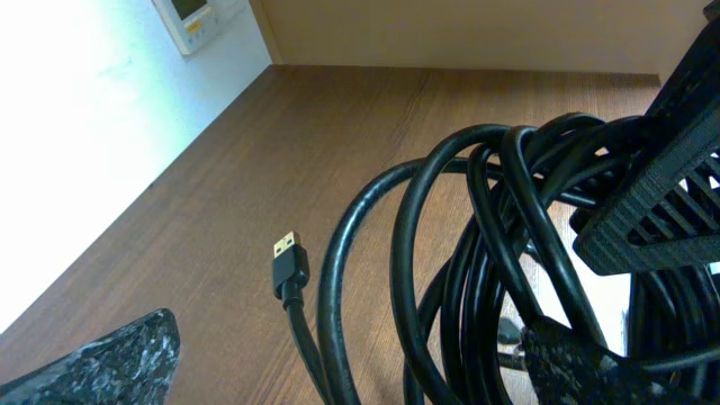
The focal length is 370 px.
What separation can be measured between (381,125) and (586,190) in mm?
564

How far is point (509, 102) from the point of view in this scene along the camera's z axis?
0.644m

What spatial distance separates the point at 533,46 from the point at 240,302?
2.184 feet

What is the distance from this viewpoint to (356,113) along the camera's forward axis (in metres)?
0.707

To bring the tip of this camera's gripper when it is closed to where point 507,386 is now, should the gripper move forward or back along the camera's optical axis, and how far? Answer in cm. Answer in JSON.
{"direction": "forward", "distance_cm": 24.9}

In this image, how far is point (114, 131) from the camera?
1.943 ft

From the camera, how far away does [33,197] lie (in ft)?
1.654

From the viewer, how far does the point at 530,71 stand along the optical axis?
27.52 inches

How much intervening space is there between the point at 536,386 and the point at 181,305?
48.0 centimetres

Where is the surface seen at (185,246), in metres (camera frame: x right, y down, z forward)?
(-0.263, 0.065, 0.544)

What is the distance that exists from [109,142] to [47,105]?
9.6 cm

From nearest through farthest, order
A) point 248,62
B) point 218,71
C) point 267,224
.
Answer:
point 267,224 → point 218,71 → point 248,62

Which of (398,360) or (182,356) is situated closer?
(398,360)

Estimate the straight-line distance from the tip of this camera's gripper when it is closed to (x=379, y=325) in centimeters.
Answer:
33.1

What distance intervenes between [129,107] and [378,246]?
48.4 cm

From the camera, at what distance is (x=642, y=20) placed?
58.3 centimetres

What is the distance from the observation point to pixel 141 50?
2.013 feet

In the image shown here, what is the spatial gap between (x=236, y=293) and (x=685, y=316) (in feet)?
1.486

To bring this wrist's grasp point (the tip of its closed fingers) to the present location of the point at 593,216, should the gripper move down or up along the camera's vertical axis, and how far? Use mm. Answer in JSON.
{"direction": "up", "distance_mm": 29}

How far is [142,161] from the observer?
25.40 inches

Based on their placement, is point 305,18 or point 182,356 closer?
point 182,356

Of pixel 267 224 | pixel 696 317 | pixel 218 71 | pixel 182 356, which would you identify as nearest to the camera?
pixel 696 317

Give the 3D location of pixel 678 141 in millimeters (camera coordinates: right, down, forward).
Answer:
(83, -16, 95)

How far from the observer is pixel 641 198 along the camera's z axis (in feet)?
0.344

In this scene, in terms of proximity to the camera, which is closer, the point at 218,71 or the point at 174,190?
the point at 174,190

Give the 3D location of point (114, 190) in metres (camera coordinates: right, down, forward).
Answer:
(-0.413, -0.021, 0.607)

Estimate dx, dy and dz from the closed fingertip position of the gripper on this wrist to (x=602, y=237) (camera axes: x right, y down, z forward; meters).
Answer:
(0.078, -0.023, 0.020)
